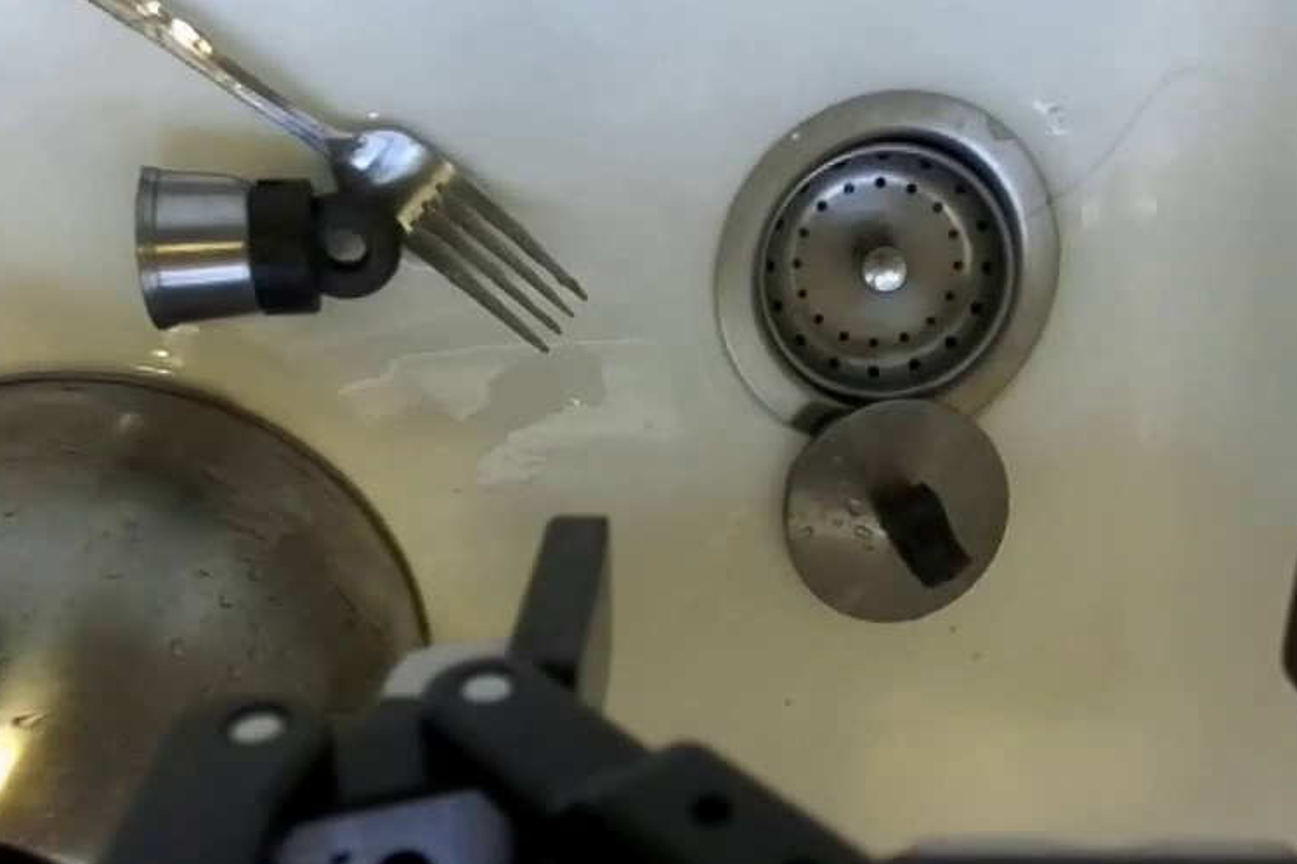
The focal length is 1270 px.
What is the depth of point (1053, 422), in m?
0.42
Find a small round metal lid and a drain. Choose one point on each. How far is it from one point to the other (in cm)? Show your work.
Small round metal lid: pixel (895, 491), depth ≈ 40.1 cm
Drain: pixel (886, 257), depth ≈ 39.2 cm
Difference across the image ≈ 7.3 cm
Depth difference = 40.1 - 39.2 = 0.9 cm
Distance = √(difference across the image² + depth difference²) = √(7.3² + 0.9²) = 7.4 cm
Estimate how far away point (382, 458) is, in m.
0.38
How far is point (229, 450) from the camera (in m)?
0.34
